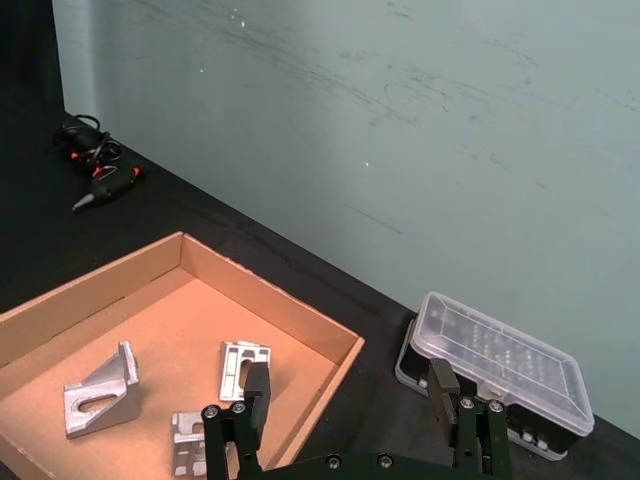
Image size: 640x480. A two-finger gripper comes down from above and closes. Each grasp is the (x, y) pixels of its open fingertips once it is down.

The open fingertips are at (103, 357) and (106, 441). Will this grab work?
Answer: Yes

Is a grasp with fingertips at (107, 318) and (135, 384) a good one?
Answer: No

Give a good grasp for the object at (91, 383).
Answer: [[109, 354], [109, 445]]

